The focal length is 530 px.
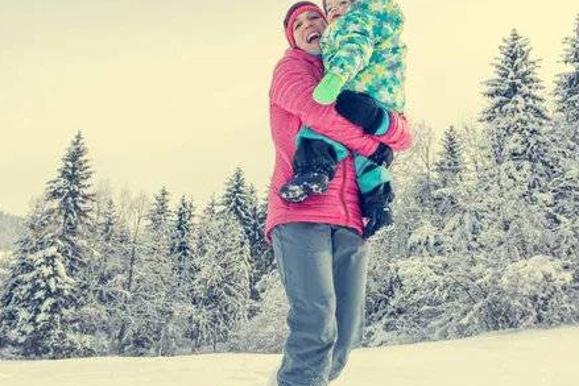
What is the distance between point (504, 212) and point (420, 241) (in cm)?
473

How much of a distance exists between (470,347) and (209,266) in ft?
89.0

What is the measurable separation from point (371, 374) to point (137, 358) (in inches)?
124

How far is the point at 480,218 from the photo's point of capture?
15398 millimetres

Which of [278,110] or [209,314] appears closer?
[278,110]

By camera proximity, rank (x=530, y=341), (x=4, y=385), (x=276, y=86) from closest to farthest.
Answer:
(x=276, y=86) < (x=4, y=385) < (x=530, y=341)

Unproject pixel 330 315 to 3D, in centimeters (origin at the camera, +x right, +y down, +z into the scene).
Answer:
(15, 46, 201)

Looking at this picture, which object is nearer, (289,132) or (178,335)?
(289,132)

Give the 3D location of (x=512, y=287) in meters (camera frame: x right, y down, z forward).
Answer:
(5.04, 2.14, 12.05)

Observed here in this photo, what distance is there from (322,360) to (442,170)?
67.9 ft

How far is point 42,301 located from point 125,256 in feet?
31.2

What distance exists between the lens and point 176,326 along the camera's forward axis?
31.2 metres

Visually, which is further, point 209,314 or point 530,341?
point 209,314

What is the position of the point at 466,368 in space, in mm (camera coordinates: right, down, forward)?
(1037, 1028, 3135)

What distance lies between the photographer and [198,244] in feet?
110

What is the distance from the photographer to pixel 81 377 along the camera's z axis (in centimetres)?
382

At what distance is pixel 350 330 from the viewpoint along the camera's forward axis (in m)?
2.29

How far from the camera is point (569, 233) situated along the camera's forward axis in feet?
42.9

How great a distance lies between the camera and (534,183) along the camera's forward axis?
55.0 ft

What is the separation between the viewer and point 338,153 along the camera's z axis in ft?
7.23

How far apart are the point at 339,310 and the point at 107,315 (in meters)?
30.0

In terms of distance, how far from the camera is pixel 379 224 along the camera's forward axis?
7.40 feet

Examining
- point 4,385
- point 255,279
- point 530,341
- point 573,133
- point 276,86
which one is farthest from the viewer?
point 255,279
